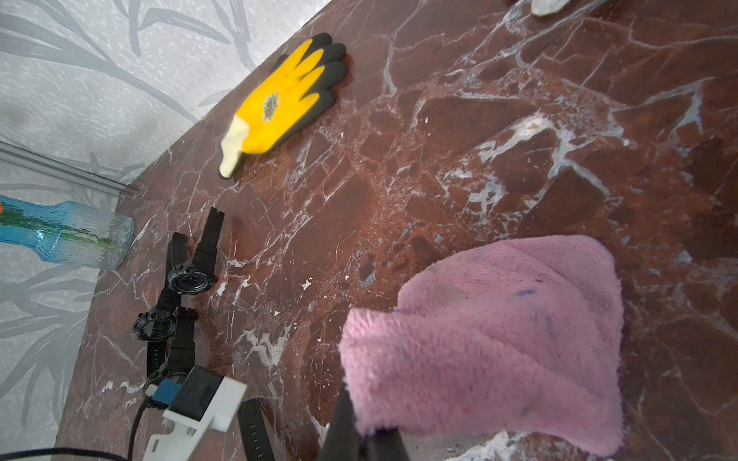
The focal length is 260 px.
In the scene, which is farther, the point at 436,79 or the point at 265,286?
the point at 265,286

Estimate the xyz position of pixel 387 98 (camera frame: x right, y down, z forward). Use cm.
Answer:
(2.9, -13.6, 28.3)

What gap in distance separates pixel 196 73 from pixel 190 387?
54.5 centimetres

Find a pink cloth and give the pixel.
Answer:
(499, 339)

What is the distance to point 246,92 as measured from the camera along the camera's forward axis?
47.0 cm

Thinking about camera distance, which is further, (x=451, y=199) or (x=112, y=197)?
(x=112, y=197)

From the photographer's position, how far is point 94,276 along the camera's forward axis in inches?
26.65

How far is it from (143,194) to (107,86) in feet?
0.721

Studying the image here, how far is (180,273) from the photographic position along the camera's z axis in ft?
1.085

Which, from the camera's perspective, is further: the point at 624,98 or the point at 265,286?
the point at 265,286

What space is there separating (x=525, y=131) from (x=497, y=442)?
0.659 feet

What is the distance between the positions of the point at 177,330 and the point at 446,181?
371 millimetres

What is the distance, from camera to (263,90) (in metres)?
0.372

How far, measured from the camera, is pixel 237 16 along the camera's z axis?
0.434 m

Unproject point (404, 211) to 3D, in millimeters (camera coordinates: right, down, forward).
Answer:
(40, -18, 236)

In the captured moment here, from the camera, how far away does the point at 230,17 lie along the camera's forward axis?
1.426ft

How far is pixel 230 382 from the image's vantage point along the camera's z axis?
0.208m

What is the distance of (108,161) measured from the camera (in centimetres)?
68.7
